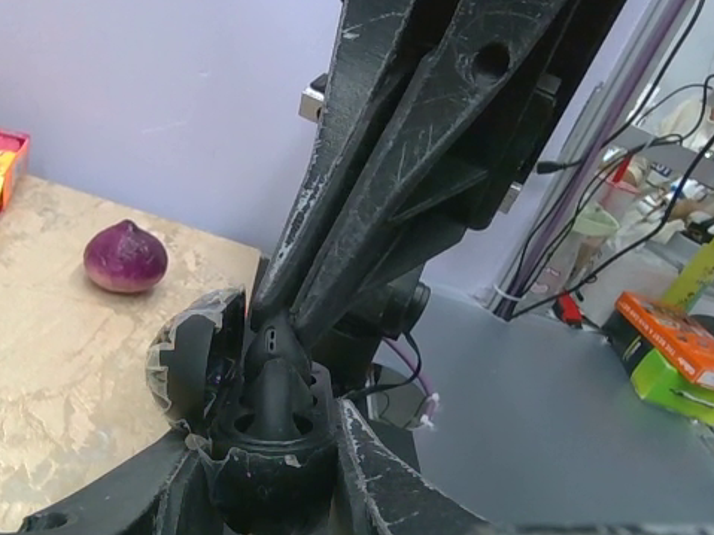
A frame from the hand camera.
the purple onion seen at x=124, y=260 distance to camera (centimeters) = 52.0
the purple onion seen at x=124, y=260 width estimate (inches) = 2.6
